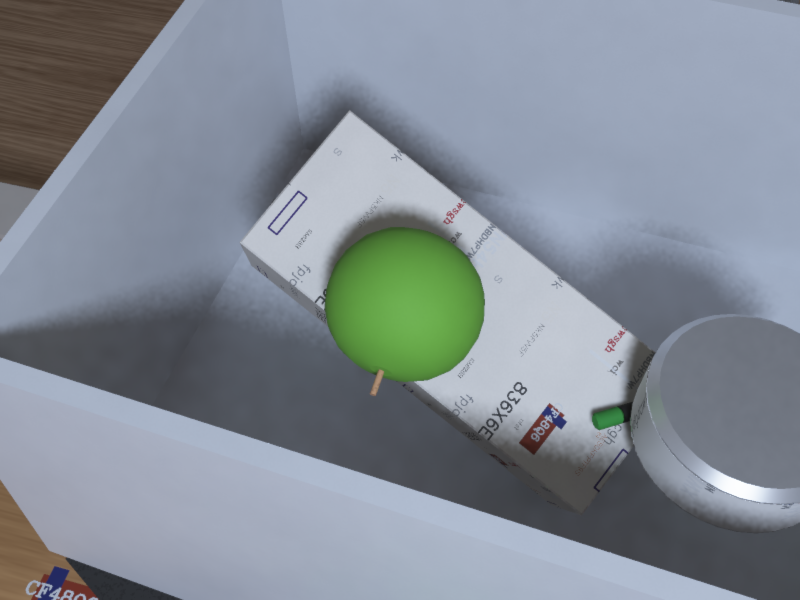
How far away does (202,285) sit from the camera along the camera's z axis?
603 mm

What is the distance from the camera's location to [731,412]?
1.384ft

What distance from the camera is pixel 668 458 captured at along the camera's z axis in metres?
0.419

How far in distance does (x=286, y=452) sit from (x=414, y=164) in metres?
0.159

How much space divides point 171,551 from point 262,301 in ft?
0.611

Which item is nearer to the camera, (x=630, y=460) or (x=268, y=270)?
(x=268, y=270)

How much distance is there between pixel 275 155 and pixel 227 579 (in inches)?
10.79

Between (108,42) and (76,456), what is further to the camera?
(108,42)

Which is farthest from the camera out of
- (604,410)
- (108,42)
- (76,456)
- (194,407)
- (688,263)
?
(108,42)

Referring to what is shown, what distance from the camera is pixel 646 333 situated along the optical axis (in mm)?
599

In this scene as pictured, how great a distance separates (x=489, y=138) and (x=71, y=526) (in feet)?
1.012

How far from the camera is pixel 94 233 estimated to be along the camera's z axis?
48.1 cm

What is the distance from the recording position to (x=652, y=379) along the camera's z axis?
1.414 ft

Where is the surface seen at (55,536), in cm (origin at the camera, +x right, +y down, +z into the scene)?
(-16.1, 11.1, 51.5)

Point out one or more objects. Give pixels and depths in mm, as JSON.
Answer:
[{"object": "box", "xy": [526, 330], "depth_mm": 471}]

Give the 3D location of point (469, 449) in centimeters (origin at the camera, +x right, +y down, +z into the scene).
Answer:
(3.5, 7.6, 56.0)

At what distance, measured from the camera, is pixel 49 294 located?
460 mm

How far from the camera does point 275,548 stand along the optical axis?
1.387 feet
